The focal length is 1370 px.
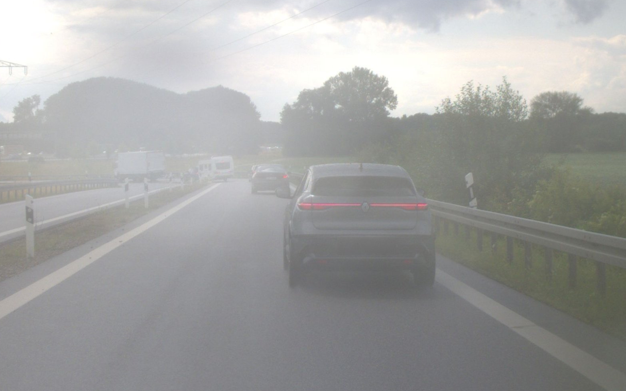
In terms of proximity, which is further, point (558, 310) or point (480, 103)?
point (480, 103)

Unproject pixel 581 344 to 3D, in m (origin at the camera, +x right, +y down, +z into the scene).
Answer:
(2.21, 1.22, 11.31)

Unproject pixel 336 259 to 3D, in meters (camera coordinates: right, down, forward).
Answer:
(0.26, 0.70, 15.15)

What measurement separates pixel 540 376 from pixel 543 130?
29761 mm

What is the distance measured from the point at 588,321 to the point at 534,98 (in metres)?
26.4

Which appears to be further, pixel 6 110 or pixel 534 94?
pixel 534 94

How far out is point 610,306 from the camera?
14.3 meters

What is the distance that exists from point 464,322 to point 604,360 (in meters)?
4.35

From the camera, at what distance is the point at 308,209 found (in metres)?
15.3

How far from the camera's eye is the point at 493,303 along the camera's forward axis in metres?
14.9

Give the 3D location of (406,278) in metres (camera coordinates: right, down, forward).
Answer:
(1.04, 0.92, 15.21)

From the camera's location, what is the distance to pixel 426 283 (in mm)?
15219

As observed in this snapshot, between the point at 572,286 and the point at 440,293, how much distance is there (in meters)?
2.21

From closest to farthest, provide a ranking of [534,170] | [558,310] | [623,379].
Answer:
[623,379] < [558,310] < [534,170]

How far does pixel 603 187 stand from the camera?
32.0 meters

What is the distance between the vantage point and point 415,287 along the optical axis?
598 inches

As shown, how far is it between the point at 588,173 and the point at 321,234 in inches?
726

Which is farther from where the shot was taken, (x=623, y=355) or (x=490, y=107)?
(x=490, y=107)

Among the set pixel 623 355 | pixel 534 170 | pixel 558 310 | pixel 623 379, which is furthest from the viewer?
pixel 534 170

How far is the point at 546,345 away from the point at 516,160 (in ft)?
85.0

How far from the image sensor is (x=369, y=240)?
49.9 feet

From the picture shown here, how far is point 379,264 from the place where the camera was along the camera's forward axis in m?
15.2

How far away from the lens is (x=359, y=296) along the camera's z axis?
15.2m
